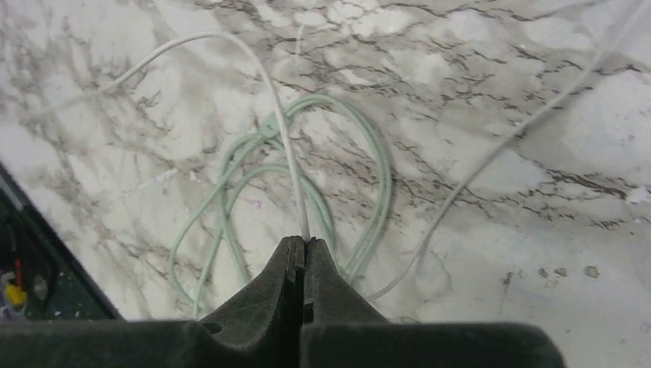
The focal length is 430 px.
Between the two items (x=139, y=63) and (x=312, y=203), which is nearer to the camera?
(x=312, y=203)

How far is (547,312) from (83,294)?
44.4 cm

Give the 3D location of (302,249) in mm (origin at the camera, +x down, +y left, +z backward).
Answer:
(20, 7, -128)

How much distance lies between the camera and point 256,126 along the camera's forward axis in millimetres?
288

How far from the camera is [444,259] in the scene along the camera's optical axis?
0.221m

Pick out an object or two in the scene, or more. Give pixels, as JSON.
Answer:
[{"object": "white cable", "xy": [295, 176]}]

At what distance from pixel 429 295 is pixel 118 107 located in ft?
1.023

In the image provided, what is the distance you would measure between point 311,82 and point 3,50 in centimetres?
46.7

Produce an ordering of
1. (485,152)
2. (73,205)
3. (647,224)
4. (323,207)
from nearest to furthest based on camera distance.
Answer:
(647,224), (485,152), (323,207), (73,205)

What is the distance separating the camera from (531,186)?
19.6cm

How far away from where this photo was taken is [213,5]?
0.303 metres

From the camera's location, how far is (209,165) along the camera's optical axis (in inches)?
12.46

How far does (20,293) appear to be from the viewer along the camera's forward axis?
520 millimetres

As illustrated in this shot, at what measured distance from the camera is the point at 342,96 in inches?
9.82

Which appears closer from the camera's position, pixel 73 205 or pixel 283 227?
pixel 283 227

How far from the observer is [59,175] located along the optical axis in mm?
454

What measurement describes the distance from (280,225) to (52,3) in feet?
1.188

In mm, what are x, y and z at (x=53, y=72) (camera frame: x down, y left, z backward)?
(-117, 286, -443)
